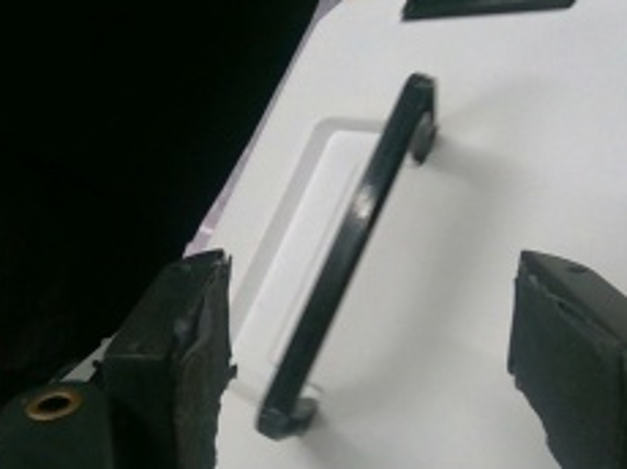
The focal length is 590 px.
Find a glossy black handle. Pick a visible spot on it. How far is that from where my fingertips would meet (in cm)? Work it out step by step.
Where the fingertips would meet: at (367, 295), depth ≈ 11.2 cm
Glossy black handle: at (407, 132), depth ≈ 18.5 cm
Ahead = object depth - fingertip depth = 18.5 - 11.2 = 7.3 cm
Right of the fingertips ≈ 1.8 cm
Down from the fingertips ≈ -4.7 cm
Total distance = √(ahead² + right² + down²) = √(7.3² + 1.8² + (-4.7)²) = 8.9 cm
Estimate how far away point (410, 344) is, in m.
0.185
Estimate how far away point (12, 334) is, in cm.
106.4
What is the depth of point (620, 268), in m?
0.157
